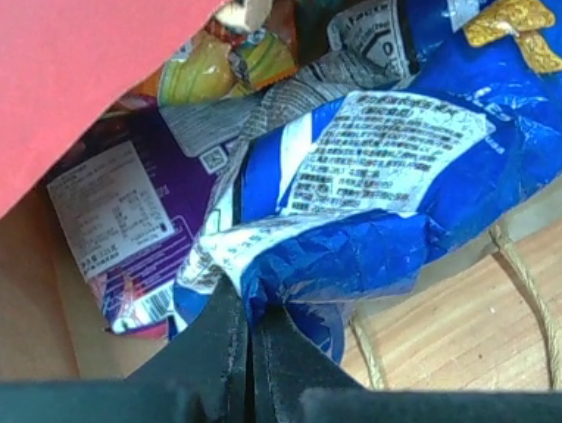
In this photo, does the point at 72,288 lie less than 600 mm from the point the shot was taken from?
yes
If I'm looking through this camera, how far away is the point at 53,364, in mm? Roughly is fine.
approximately 236 mm
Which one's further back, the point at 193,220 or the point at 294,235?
the point at 193,220
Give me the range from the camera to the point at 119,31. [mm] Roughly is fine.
approximately 151 mm
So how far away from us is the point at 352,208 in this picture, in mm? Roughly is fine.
approximately 135 mm
